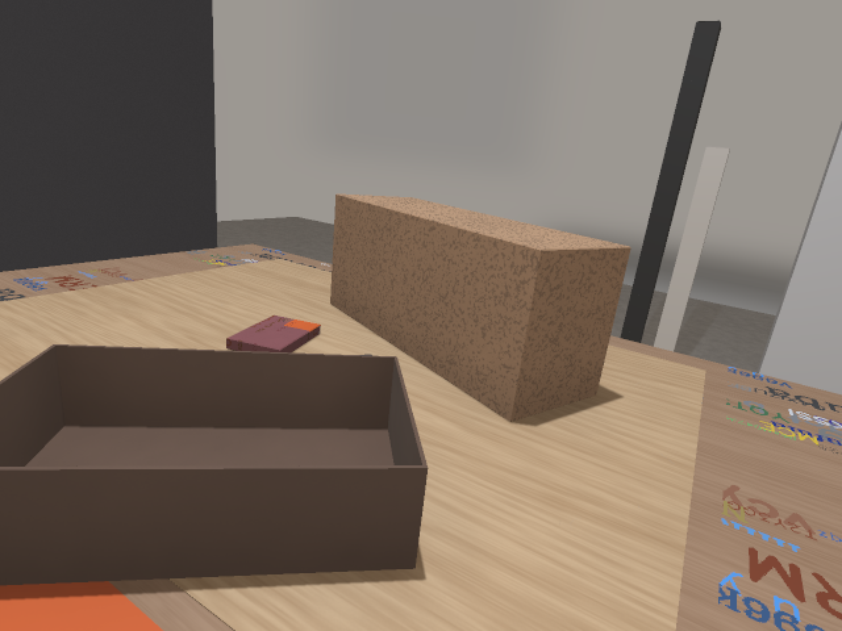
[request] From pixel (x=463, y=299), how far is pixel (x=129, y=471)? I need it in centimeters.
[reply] 22 centimetres
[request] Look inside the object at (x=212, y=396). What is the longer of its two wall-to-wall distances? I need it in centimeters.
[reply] 17 centimetres
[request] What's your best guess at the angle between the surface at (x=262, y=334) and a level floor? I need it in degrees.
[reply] 0°
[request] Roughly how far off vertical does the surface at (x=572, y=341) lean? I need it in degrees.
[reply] 0°
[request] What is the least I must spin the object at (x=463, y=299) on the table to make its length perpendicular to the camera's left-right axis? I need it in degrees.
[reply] 37°
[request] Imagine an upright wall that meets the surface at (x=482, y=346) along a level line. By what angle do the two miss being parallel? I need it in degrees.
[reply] 0°
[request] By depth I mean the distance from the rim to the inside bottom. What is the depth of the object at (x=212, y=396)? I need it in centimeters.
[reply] 4 centimetres
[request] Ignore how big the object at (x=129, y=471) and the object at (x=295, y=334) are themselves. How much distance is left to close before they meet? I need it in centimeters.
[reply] 9 centimetres
